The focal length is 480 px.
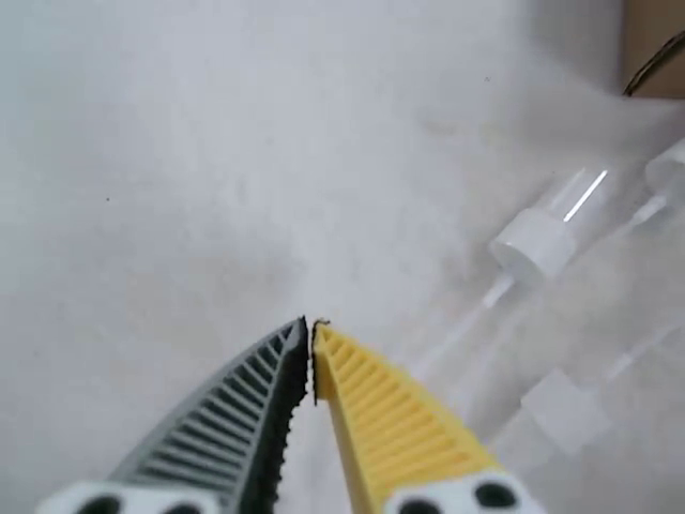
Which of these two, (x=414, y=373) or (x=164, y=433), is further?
(x=414, y=373)

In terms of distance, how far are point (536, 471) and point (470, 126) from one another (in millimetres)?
123

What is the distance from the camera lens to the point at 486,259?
0.17 m

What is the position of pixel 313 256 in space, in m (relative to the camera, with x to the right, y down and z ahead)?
(-0.011, -0.001, 0.177)

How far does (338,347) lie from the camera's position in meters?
0.12

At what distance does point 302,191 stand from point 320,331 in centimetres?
6.8

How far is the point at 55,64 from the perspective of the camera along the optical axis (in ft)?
0.64

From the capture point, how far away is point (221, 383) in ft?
0.34

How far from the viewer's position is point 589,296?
16.9 centimetres

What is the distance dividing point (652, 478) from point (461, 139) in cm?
13.2

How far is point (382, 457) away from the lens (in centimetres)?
8.7

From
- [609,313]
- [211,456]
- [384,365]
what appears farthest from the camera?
[609,313]

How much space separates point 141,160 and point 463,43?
5.15 inches

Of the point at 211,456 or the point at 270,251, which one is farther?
the point at 270,251

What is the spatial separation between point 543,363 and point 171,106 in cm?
16.7

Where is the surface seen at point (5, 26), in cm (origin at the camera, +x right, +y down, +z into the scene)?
(-14.1, -9.7, 19.9)

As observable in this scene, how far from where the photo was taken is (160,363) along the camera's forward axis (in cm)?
17.7

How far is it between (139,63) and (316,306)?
119 mm

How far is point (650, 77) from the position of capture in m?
0.16

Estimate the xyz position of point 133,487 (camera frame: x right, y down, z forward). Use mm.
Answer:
(-32, 35, 74)

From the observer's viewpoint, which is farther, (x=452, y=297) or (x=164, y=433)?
(x=452, y=297)

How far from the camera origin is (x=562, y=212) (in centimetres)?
16.9

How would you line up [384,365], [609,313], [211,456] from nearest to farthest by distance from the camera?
1. [211,456]
2. [384,365]
3. [609,313]
